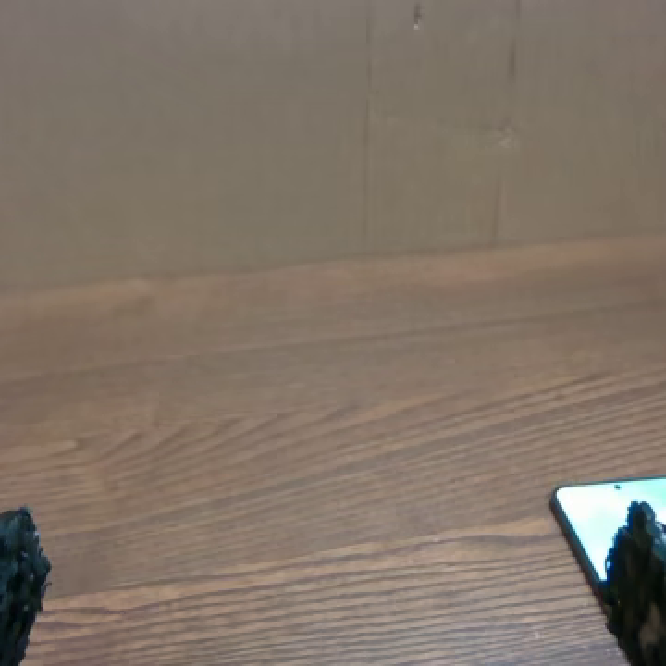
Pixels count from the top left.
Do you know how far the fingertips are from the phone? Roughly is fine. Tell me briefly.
266 mm, roughly.
